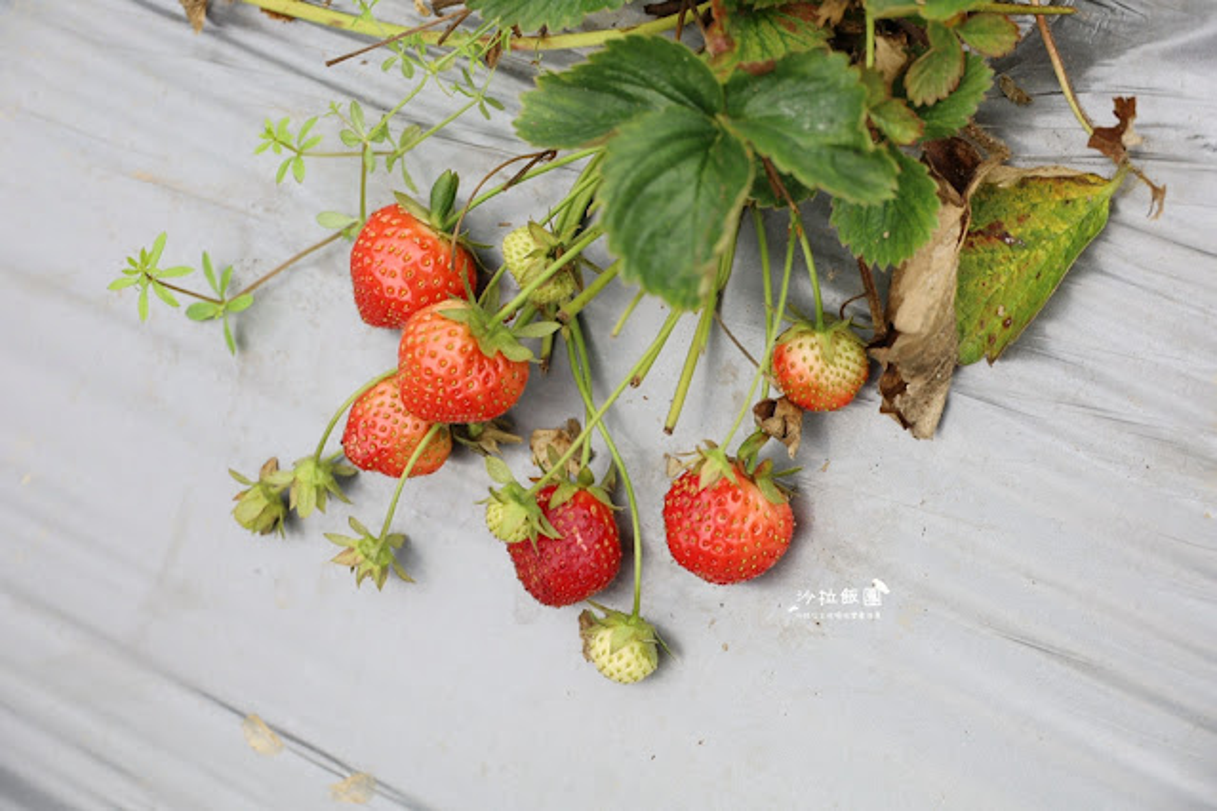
What's the camera depth reading for the unripe white strawberry located at (619, 646) in centimetres? Leave out the unit.
36.5
Between the green strawberry located at (819, 366) and the red strawberry located at (459, 364), how far is it in centimetres? Leave out the unit.
8.7
What's the camera depth reading for the red strawberry located at (459, 364) in centimetres? Leave out the unit.
34.0
Guess how far the withered leaf located at (924, 324) is from the lens. (Unit: centimetres) Leave out the unit.
33.7
